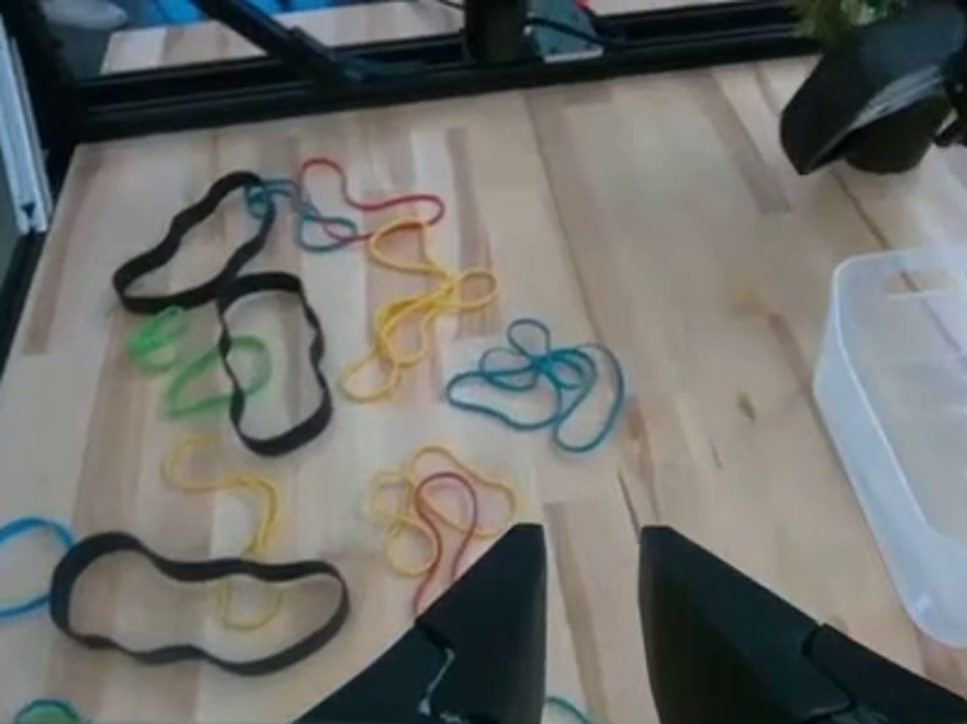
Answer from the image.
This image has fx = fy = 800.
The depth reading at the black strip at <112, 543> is 41 cm.
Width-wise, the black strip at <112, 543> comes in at 5 cm.
